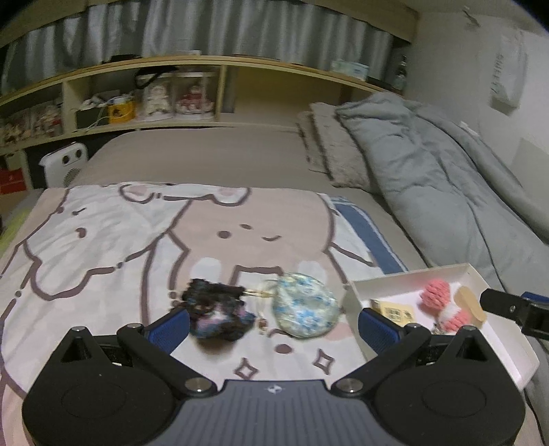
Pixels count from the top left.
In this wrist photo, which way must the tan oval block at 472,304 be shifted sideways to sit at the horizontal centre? Left
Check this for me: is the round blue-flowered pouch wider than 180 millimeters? No
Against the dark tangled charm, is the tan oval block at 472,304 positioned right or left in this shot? Right
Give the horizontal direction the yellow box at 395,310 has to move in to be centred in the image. Left
